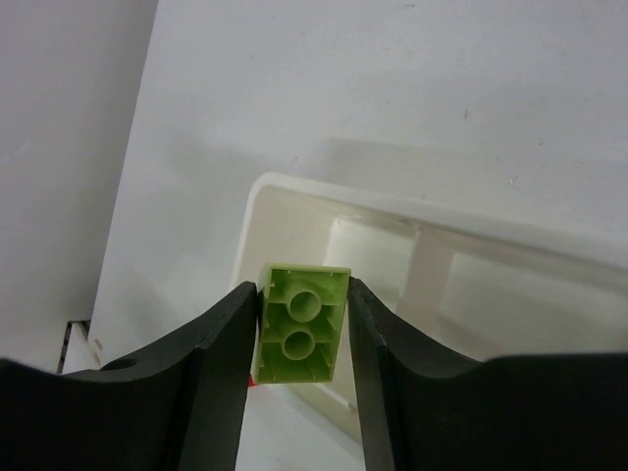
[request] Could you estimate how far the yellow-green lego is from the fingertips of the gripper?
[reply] 0.4 cm
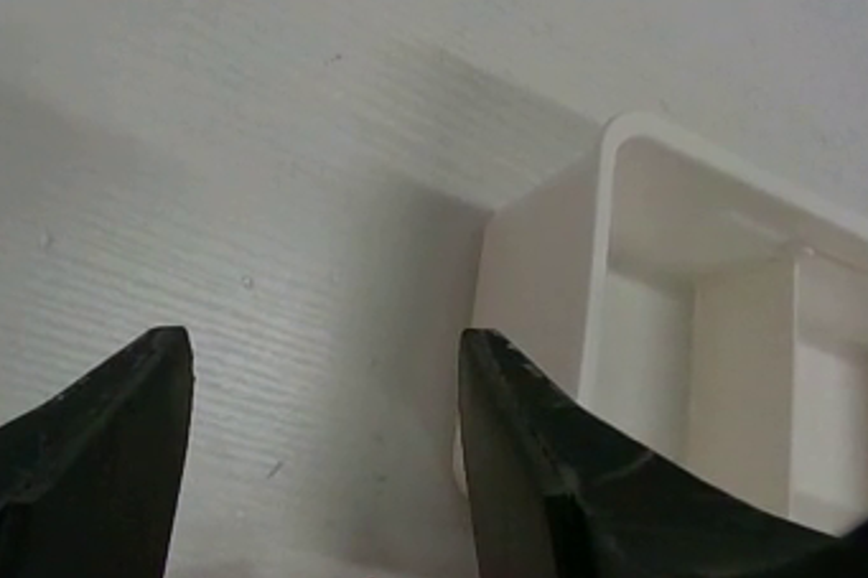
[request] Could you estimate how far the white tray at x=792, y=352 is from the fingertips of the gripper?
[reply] 17.1 cm
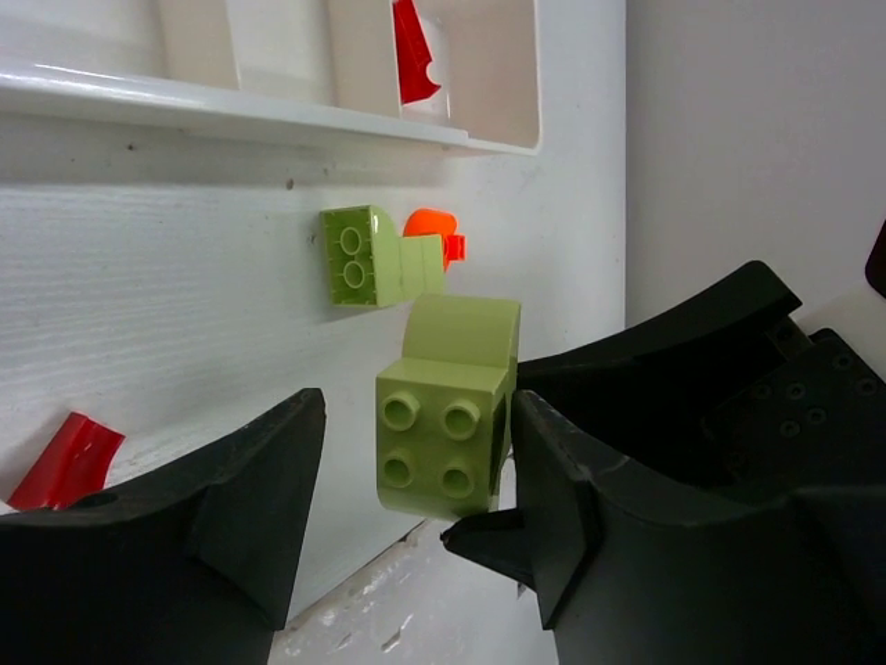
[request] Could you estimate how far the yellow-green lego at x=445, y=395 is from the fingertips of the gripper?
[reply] 1.4 cm
